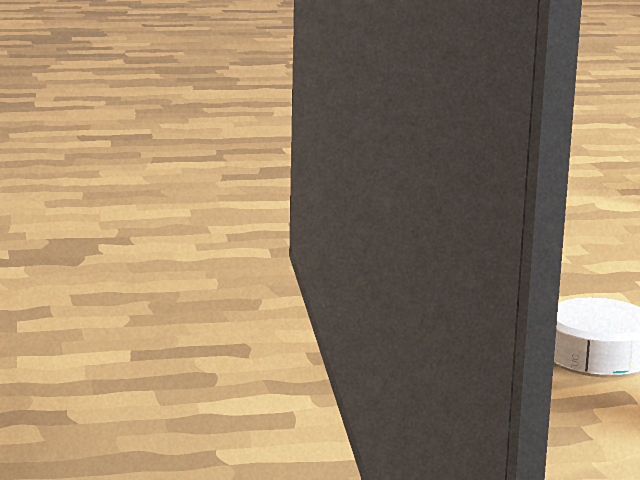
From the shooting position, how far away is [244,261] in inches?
54.07

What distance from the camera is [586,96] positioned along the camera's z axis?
2047mm

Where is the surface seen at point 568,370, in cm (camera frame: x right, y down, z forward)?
(18.8, 9.8, 115.2)

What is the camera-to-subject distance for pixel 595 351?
113.3cm

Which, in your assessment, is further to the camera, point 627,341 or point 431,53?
point 627,341

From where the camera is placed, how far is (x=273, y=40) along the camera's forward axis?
236.9cm

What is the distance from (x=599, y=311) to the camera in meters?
1.18

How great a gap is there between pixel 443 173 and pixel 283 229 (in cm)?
97.3

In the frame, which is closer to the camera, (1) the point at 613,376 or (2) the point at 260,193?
(1) the point at 613,376

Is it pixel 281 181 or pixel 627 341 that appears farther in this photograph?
pixel 281 181

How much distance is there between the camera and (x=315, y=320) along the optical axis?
33.22 inches

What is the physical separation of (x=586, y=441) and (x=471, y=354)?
603 millimetres

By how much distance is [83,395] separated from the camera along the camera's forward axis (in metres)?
1.09

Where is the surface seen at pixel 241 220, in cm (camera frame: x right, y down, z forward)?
(-7.7, -1.9, 148.9)

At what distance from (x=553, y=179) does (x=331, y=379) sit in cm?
40.9

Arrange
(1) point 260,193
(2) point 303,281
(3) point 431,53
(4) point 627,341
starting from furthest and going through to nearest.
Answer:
(1) point 260,193 → (4) point 627,341 → (2) point 303,281 → (3) point 431,53

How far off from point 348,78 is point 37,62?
5.042 feet

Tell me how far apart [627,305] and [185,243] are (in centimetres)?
43.3

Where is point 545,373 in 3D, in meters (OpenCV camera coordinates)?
(0.059, 0.035, 0.401)

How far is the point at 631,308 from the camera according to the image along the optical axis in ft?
3.88

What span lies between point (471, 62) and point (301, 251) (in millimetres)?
457

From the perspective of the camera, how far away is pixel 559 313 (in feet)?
3.84

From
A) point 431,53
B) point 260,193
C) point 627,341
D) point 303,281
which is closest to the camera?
point 431,53
